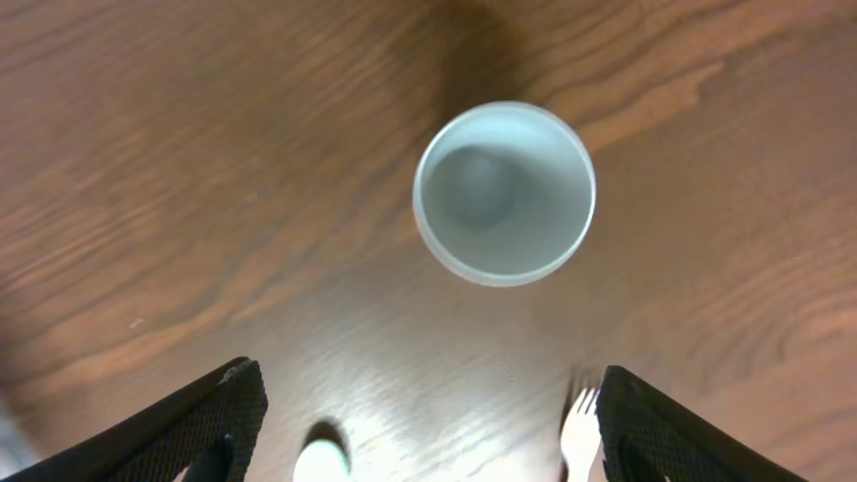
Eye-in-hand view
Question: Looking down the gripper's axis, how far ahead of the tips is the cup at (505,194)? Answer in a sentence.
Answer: Ignoring sideways offset, the cup at (505,194) is ahead of the fingertips along the gripper's pointing direction by 17.8 cm.

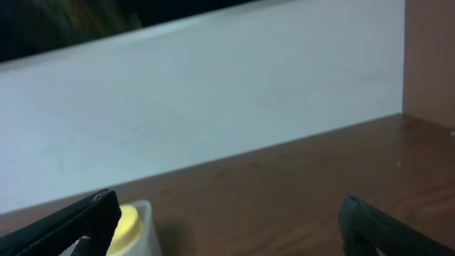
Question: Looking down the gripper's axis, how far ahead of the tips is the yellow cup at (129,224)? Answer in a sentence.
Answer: Ignoring sideways offset, the yellow cup at (129,224) is ahead of the fingertips along the gripper's pointing direction by 14.4 cm.

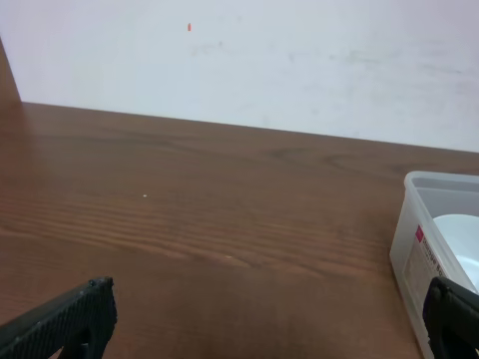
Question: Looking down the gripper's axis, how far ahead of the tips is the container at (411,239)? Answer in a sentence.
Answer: Ignoring sideways offset, the container at (411,239) is ahead of the fingertips along the gripper's pointing direction by 15.9 cm.

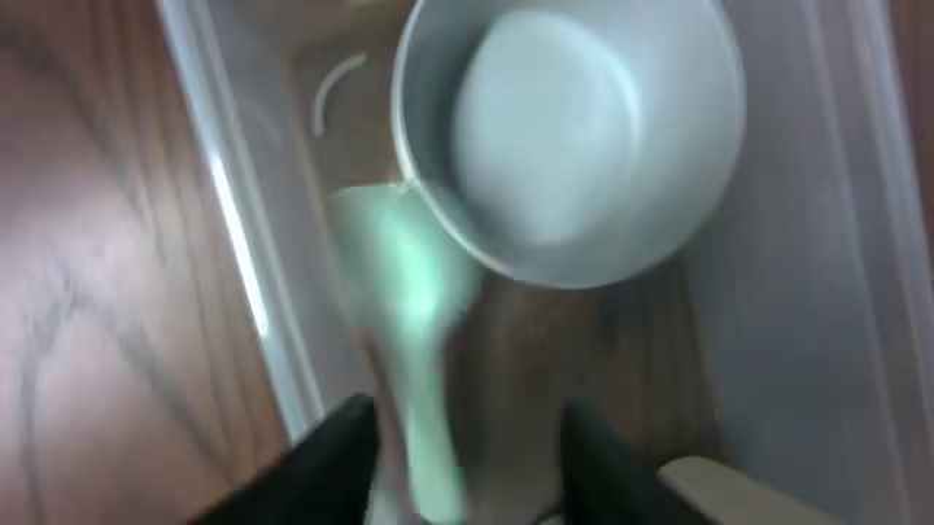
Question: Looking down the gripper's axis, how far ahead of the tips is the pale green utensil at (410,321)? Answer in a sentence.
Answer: Ignoring sideways offset, the pale green utensil at (410,321) is ahead of the fingertips along the gripper's pointing direction by 11.1 cm.

